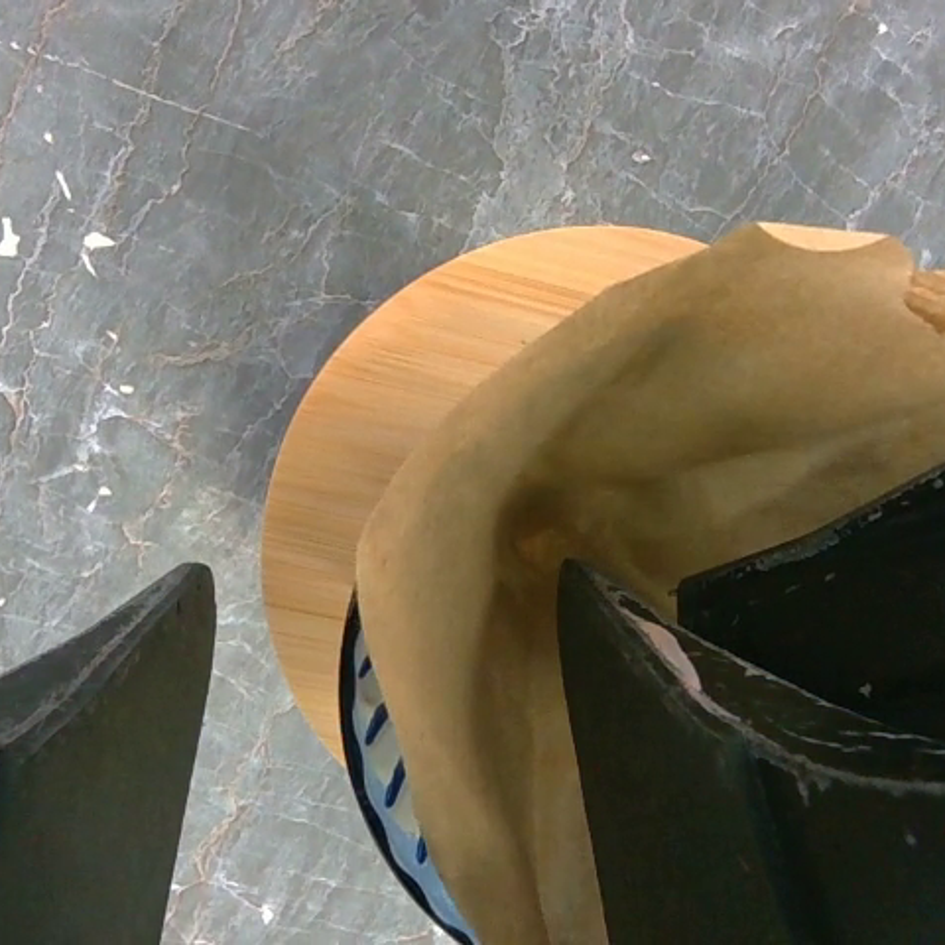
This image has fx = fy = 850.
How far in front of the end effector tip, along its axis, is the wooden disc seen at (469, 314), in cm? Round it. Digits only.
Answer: 3
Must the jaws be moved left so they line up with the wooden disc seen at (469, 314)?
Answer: no
